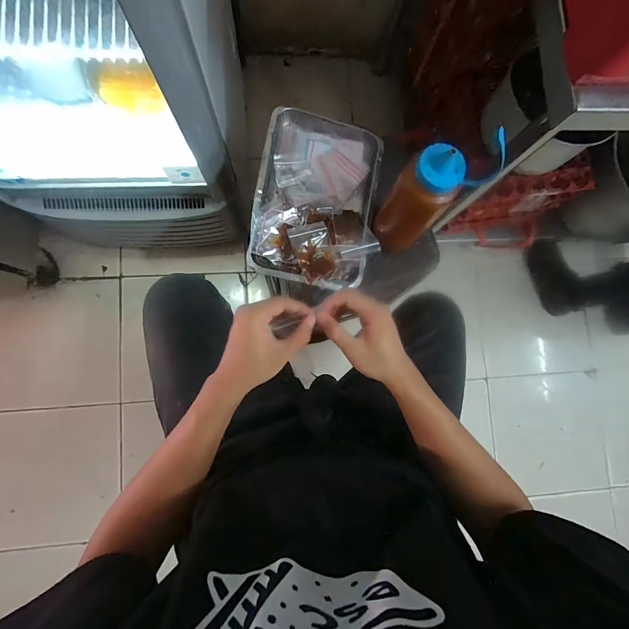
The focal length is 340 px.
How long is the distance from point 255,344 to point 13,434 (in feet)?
3.612

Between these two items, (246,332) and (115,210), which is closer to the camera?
(246,332)

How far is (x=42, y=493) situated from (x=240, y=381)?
42.25 inches

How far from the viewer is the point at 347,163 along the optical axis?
2.008ft

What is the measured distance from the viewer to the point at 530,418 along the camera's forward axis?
1180 mm

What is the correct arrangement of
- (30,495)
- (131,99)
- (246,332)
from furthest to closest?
(30,495) → (131,99) → (246,332)

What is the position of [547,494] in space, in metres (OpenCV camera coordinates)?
(0.794, 0.615, 1.148)

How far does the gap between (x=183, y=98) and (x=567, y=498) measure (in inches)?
60.66

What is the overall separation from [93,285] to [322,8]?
1.111m

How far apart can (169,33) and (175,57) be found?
2.9 cm

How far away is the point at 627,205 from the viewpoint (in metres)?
0.816

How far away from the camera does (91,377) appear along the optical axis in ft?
3.452

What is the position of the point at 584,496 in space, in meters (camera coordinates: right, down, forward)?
(0.903, 0.607, 1.127)

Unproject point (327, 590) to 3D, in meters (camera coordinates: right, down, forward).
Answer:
(0.010, 0.209, 0.256)

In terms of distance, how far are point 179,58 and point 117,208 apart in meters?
0.575

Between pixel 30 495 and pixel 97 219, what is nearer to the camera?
pixel 97 219

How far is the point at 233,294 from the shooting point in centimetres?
109.9

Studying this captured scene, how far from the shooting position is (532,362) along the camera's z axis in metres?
1.265

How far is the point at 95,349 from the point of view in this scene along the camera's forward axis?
3.489ft

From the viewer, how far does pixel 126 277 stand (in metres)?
1.080

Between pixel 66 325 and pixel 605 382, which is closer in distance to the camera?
pixel 66 325

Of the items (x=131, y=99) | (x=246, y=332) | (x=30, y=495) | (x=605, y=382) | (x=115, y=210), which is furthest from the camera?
(x=605, y=382)

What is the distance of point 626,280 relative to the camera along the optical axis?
1.118 metres
